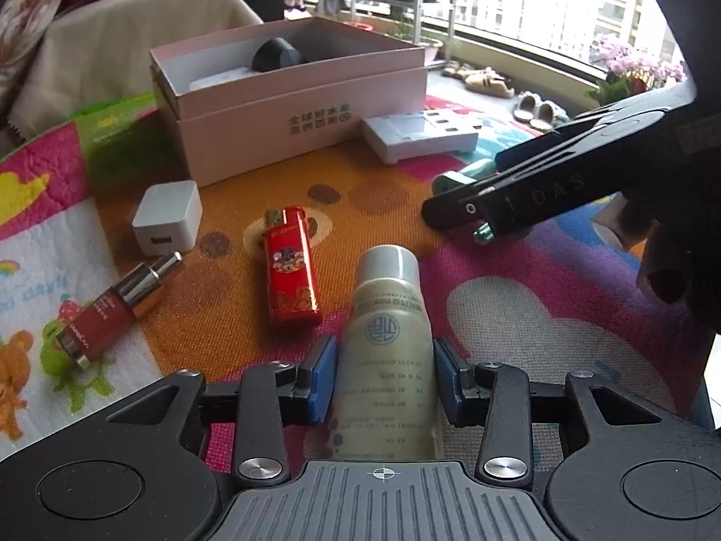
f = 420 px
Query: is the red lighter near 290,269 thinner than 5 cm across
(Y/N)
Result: Y
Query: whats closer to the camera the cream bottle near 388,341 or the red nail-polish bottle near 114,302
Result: The cream bottle
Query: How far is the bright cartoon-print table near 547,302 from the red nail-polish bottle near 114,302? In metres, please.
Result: Approximately 0.206 m
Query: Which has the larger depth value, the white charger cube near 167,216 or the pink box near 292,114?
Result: The pink box
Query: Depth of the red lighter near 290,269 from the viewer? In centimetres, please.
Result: Approximately 19.2 cm
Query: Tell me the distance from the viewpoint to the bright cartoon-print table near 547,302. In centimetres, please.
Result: Approximately 19.5 cm
